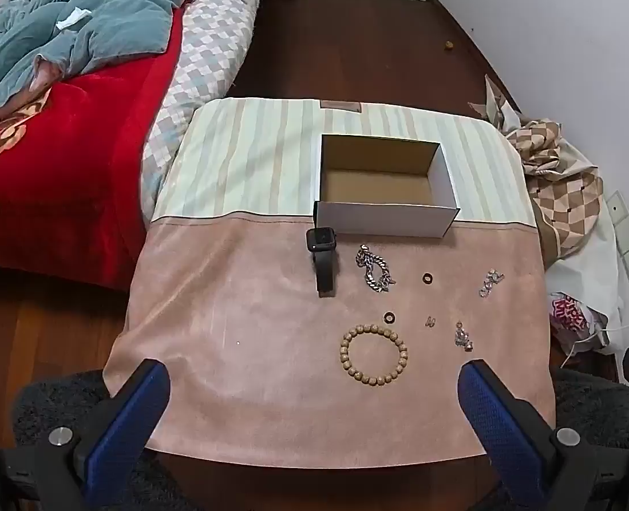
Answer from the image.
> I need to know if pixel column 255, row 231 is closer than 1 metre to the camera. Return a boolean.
True
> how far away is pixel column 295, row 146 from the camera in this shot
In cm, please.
54.3
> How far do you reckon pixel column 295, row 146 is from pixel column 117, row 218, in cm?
32.3
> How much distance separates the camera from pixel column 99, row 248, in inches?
22.7
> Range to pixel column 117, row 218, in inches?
20.6
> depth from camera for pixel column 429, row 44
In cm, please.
160.2
